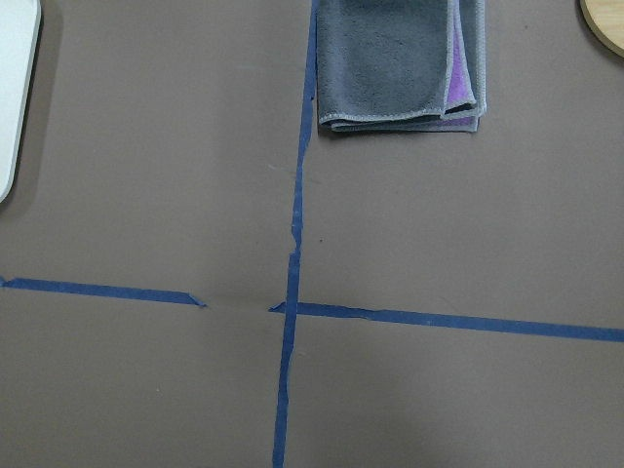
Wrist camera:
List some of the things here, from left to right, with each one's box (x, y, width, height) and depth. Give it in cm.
1. blue tape: [0, 277, 206, 30]; 39.0 cm
2. white tray: [0, 0, 41, 202]; 42.4 cm
3. blue tape: [270, 303, 354, 39]; 34.6 cm
4. blue tape: [273, 0, 45, 468]; 37.9 cm
5. gray folded cloth: [317, 0, 169, 132]; 36.9 cm

